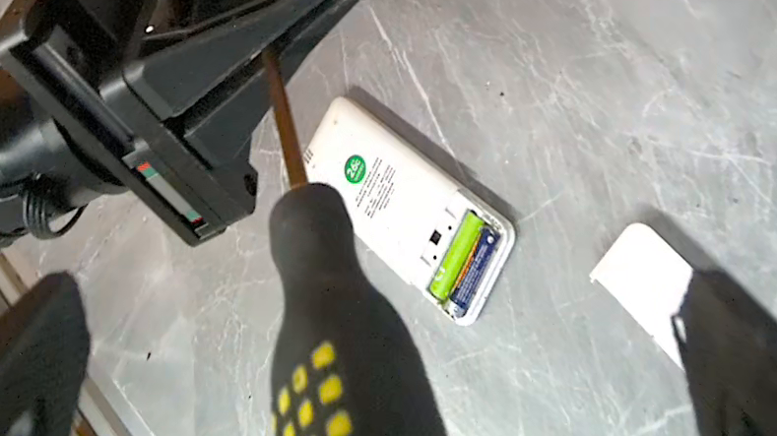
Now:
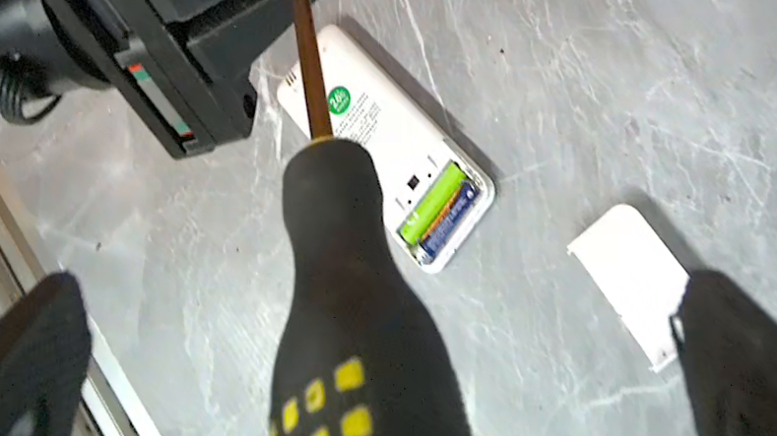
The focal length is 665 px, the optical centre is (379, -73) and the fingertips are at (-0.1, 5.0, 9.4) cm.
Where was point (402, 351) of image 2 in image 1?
[366, 332]
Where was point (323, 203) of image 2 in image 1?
[299, 236]
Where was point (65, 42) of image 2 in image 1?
[79, 155]
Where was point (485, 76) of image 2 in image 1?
[489, 121]
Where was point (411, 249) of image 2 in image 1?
[442, 303]
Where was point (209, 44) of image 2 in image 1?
[203, 133]
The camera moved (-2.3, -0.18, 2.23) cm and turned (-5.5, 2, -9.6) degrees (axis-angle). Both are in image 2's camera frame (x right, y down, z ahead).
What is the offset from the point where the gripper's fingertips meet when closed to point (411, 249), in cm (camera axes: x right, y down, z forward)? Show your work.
Same point in image 1: (442, 303)
Lens distortion: small, but non-square pixels can throw off triangulation
Depth by eye ≈ 32.9 cm
Right of the camera ≈ 1.6 cm
Down from the camera ≈ 15.0 cm
Offset = (right, down, depth) - fingertips = (1.6, 15.0, 32.9) - (-0.1, 5.0, 9.4) = (1.7, 10.0, 23.5) cm
Is that point where the fingertips would close? no
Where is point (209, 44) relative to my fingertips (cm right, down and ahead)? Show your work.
Same point in image 1: (203, 133)
Lens distortion: small
With the camera's turn undone = (203, 133) rotated by (5.5, -2, 9.6) degrees = (156, 34)
Disparity in x = 156 - 209 = -53 px
Pixels from centre = 156 - 379 = -223 px
Depth = (focal length * move right - pixels from centre * move ahead) / disparity = (665 * (-2.3) - (-223) * 2.23) / (-53) = (-1529.5 - (-497.29)) / (-53) = -1032.21 / (-53) = 19.5 cm
Right of the camera ≈ -5.0 cm
Down from the camera ≈ 3.2 cm
Offset = (right, down, depth) - fingertips = (-5.0, 3.2, 19.5) - (-0.1, 5.0, 9.4) = (-4.9, -1.8, 10.1) cm
Is that point where the fingertips would close? no
